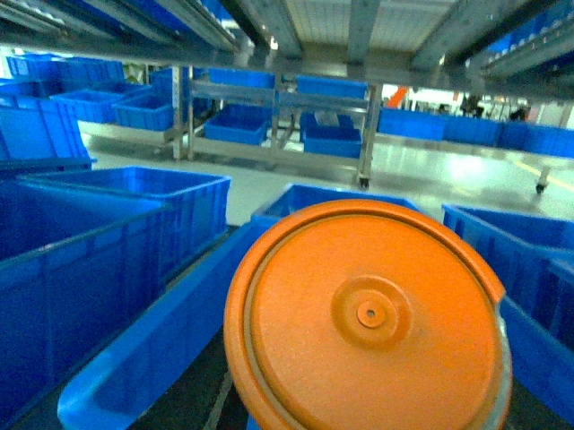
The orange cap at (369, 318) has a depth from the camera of 6.3 centimetres.
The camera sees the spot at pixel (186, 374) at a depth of 6.5 centimetres.
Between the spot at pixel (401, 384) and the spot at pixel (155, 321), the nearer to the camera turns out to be the spot at pixel (401, 384).
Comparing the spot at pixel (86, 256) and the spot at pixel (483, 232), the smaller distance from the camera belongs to the spot at pixel (86, 256).
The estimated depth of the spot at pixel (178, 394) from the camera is 6.2 centimetres.
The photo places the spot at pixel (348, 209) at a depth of 6.9 centimetres.
